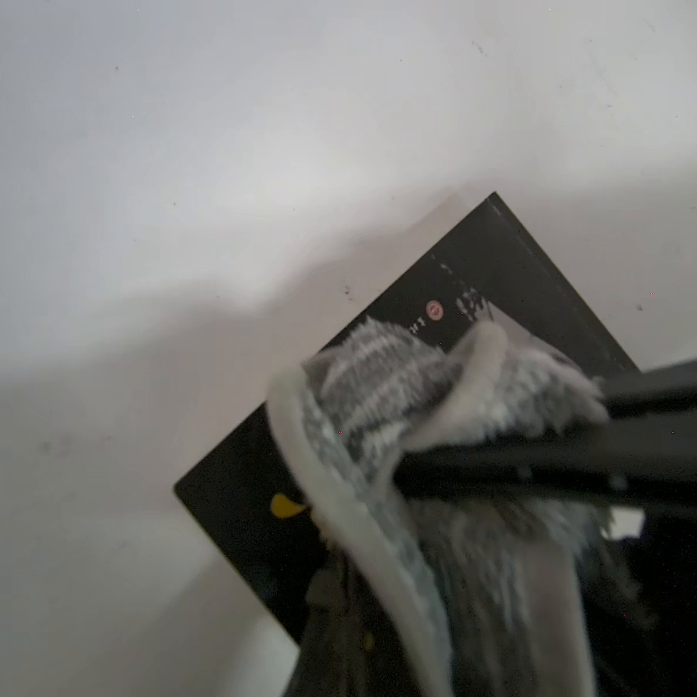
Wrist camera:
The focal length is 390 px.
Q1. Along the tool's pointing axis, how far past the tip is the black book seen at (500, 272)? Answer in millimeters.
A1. 76

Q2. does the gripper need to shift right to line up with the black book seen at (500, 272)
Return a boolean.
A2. True

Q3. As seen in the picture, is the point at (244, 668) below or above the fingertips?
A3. Below

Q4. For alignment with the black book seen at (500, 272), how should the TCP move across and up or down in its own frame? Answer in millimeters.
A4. 57 to the right, then 45 up

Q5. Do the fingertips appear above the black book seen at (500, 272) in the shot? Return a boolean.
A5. False

